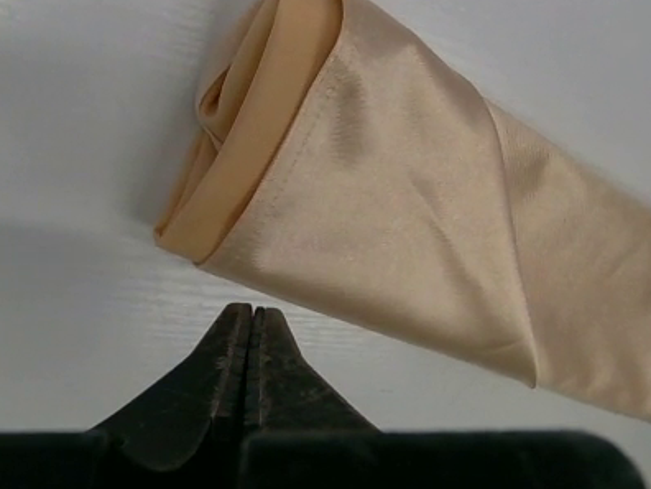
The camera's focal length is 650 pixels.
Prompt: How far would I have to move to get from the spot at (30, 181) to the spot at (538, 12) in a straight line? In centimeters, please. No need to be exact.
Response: roughly 18 centimeters

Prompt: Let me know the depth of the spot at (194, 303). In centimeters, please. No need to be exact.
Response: roughly 21 centimeters

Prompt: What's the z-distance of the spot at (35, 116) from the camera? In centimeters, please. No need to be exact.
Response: roughly 17 centimeters

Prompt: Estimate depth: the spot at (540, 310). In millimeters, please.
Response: roughly 251 millimeters

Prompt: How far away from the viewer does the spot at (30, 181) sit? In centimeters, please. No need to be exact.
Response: roughly 18 centimeters

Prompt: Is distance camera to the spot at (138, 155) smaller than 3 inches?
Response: no

